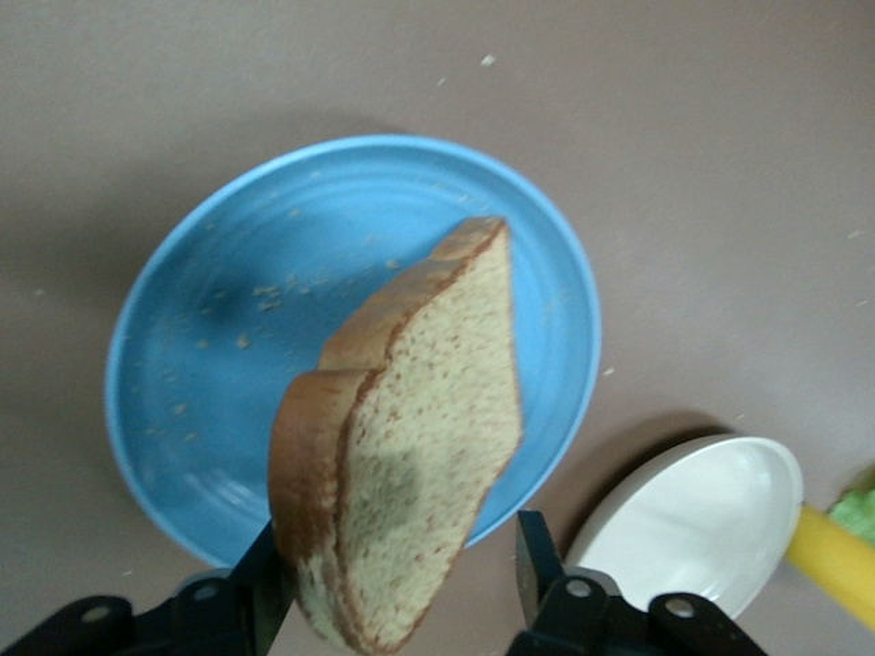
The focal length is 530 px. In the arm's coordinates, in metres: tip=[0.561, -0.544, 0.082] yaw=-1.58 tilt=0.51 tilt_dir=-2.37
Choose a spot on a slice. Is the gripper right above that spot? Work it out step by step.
Slice: pixel (412, 453)
Spot straight below the gripper: (408, 534)
Error right in the image ≈ 0.004 m
Error up in the image ≈ 0.028 m
Image right, in the arm's axes = (cos(yaw), sin(yaw)) = (cos(-1.58), sin(-1.58)) = (-0.009, -1.000)
Image up, in the arm's axes = (-sin(yaw), cos(yaw)) = (1.000, -0.009)
Move = error right · image right + error up · image up = 0.004 · (-0.009, -1.000) + 0.028 · (1.000, -0.009) = (0.028, -0.004) m
New position = tip + move = (0.561, -0.544) + (0.028, -0.004) = (0.589, -0.548) m
Length of the move = √(0.028² + (-0.004)²) = 0.028 m
Lined up (within 0.02 m)? 0.028 ≥ 0.02, so no
